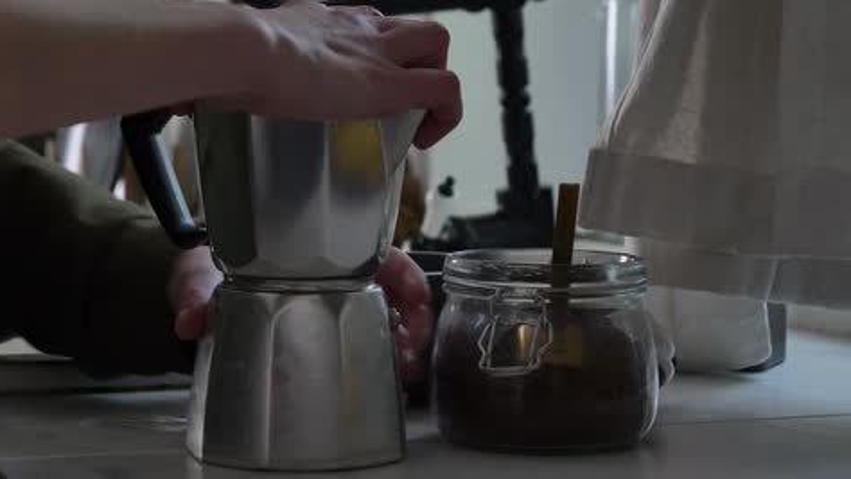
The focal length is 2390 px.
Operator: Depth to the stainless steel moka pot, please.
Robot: 1.117 m
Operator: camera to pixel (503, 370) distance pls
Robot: 1.144 m
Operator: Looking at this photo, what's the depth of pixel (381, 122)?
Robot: 1.097 m
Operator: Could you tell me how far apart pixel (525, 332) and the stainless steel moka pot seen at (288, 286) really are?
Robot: 0.120 m
